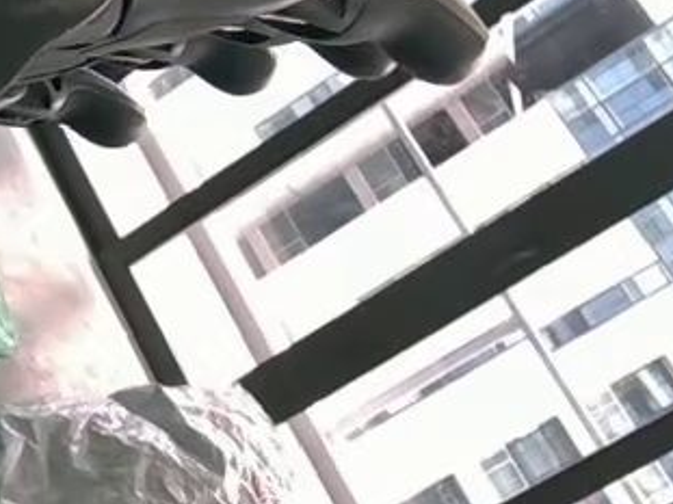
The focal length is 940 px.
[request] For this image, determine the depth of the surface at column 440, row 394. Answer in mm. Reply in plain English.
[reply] The distance from the camera to the surface at column 440, row 394 is 2837 millimetres.
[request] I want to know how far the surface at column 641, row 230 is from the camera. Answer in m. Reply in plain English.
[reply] Seen from the camera, the surface at column 641, row 230 lies at a depth of 2.736 metres.
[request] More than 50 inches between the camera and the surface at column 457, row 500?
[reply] yes
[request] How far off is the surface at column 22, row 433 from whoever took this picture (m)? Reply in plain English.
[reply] The distance between the lens and the surface at column 22, row 433 is 0.418 metres.
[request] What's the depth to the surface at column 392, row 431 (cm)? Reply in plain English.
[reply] Measured from the camera, the surface at column 392, row 431 is 285.9 centimetres away.
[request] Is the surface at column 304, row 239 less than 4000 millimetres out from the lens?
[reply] yes
